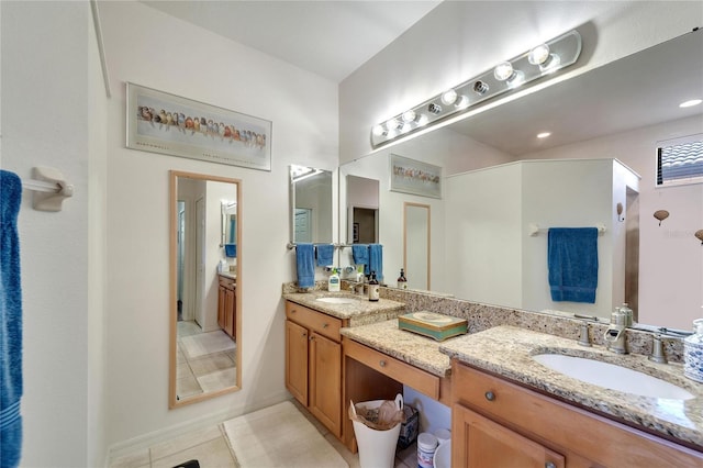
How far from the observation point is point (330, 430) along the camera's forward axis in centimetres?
197

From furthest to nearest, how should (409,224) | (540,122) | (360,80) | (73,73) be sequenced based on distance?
(360,80), (409,224), (540,122), (73,73)

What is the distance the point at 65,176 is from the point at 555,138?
2032 mm

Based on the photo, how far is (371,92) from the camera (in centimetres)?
251

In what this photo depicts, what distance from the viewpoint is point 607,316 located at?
125 cm

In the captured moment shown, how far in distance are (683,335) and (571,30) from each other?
137cm

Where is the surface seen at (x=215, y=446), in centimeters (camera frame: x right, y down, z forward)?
(-91, 142, 191)

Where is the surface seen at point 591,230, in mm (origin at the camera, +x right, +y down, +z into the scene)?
(1100, -18, 1309)

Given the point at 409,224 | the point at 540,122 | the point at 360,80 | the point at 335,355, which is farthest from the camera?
the point at 360,80

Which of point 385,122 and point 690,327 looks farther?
point 385,122

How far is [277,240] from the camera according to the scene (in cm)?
248

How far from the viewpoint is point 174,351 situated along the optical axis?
2010 mm

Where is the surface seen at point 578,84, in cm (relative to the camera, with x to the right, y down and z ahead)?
(106, -70, 134)

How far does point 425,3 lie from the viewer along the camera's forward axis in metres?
1.89

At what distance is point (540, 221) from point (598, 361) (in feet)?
2.13

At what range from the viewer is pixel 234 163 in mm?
2250

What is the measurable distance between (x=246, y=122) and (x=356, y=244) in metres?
1.39

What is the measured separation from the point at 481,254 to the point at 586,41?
1108 millimetres

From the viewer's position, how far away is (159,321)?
1.97 meters

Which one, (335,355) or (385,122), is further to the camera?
(385,122)

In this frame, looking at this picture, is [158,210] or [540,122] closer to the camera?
[540,122]

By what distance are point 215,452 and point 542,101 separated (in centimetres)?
283

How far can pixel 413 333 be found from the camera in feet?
5.44
